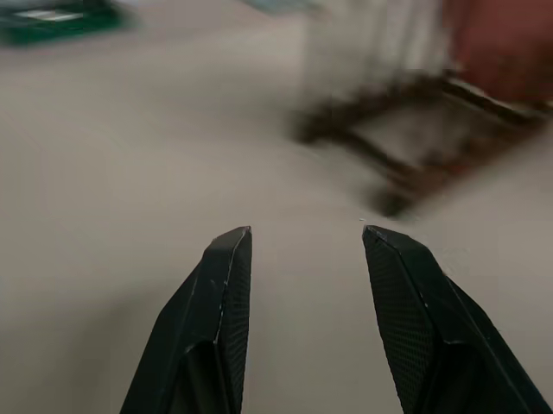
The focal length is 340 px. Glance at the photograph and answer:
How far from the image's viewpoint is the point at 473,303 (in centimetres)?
6.6

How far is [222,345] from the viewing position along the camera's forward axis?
0.061 m

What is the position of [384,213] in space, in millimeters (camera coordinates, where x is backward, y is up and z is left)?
(-212, -3, -67)

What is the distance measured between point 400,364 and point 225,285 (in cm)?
4.3

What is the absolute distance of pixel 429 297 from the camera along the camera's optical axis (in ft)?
0.215

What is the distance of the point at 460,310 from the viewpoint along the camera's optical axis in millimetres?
64

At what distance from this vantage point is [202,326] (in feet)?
0.201

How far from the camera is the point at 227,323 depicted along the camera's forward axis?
66mm

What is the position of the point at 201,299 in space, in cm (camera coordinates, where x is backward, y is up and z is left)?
(-6.6, -1.8, 1.5)

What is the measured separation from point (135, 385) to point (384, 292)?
0.193ft

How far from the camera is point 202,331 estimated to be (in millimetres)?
60

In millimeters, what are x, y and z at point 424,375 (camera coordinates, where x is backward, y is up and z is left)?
(-64, -32, -28)

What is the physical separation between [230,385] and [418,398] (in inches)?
1.46

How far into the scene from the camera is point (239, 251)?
0.277 feet

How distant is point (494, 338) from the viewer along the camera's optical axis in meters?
0.061
